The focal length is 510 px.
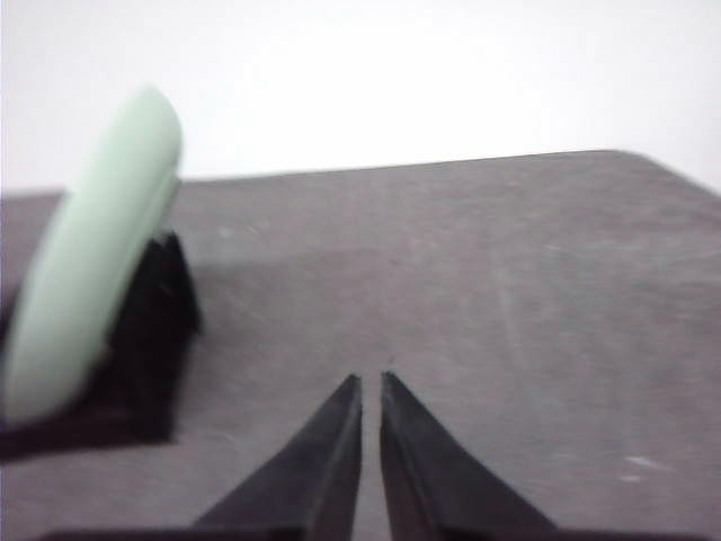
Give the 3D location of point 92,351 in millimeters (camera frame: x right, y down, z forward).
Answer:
(-133, 39, 246)

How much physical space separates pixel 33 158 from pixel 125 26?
0.219 metres

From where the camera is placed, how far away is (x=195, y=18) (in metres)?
0.621

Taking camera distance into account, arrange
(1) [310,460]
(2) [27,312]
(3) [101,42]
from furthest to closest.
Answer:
(3) [101,42] → (2) [27,312] → (1) [310,460]

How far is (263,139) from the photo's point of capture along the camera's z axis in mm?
693

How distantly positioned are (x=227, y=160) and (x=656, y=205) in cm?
53.4

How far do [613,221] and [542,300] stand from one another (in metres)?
0.183

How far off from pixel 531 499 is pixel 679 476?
7.8 centimetres

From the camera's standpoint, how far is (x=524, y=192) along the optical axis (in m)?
0.618

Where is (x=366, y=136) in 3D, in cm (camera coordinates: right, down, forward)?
(-0.5, -18.2, 70.3)

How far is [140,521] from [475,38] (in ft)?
2.087

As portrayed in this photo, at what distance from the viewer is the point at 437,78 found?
2.219 feet

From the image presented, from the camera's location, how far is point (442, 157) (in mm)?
726

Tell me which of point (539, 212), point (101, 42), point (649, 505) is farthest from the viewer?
point (101, 42)

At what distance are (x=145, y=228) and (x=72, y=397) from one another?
9.5cm

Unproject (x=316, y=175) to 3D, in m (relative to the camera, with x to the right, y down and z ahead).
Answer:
(-0.077, -0.132, 0.718)

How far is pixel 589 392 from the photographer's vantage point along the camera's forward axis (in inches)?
12.28

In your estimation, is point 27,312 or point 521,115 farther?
point 521,115

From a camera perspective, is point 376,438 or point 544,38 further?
point 544,38

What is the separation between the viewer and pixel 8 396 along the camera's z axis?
227 millimetres

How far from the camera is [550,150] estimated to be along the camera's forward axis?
73.4 cm

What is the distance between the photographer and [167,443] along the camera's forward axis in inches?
11.60

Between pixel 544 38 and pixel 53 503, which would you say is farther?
pixel 544 38
